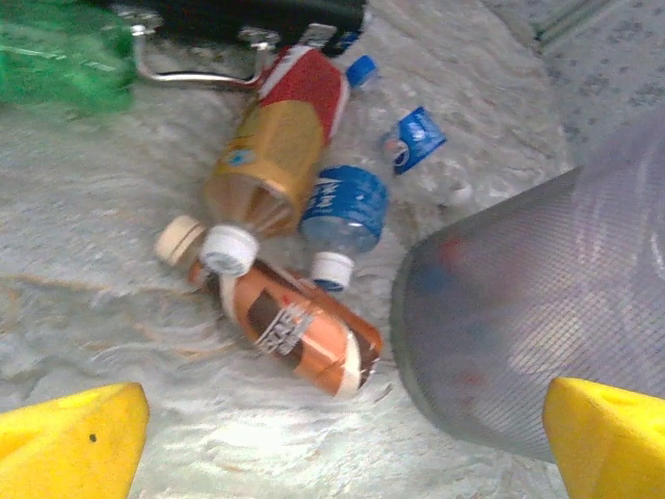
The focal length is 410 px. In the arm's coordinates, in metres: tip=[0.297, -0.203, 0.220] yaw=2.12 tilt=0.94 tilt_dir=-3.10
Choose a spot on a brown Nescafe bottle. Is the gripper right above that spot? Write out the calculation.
Brown Nescafe bottle: at (298, 324)
Spot straight below the gripper: (162, 396)
Gap right in the picture ≈ 0.065 m
Gap up in the picture ≈ 0.043 m
Picture right, in the arm's axes = (cos(yaw), sin(yaw)) = (cos(2.12), sin(2.12)) = (-0.522, 0.853)
Picture up, in the arm's axes = (-sin(yaw), cos(yaw)) = (-0.853, -0.522)
Move = gap right × picture right + gap up × picture up = 0.065 × (-0.522, 0.853) + 0.043 × (-0.853, -0.522) = (-0.071, 0.033) m
New position = tip + move = (0.297, -0.203) + (-0.071, 0.033) = (0.226, -0.170) m
Length of the move = √((-0.071)² + 0.033²) = 0.078 m
Lined up (within 0.02 m)? 0.078 ≥ 0.02, so no
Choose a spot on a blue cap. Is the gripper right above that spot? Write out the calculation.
Blue cap: at (364, 68)
Spot straight below the gripper: (162, 396)
Gap right in the picture ≈ 0.131 m
Gap up in the picture ≈ 0.292 m
Picture right, in the arm's axes = (cos(yaw), sin(yaw)) = (cos(2.12), sin(2.12)) = (-0.522, 0.853)
Picture up, in the arm's axes = (-sin(yaw), cos(yaw)) = (-0.853, -0.522)
Move = gap right × picture right + gap up × picture up = 0.131 × (-0.522, 0.853) + 0.292 × (-0.853, -0.522) = (-0.317, -0.041) m
New position = tip + move = (0.297, -0.203) + (-0.317, -0.041) = (-0.020, -0.244) m
Length of the move = √((-0.317)² + (-0.041)²) = 0.320 m
Lined up (within 0.02 m)? 0.320 ≥ 0.02, so no
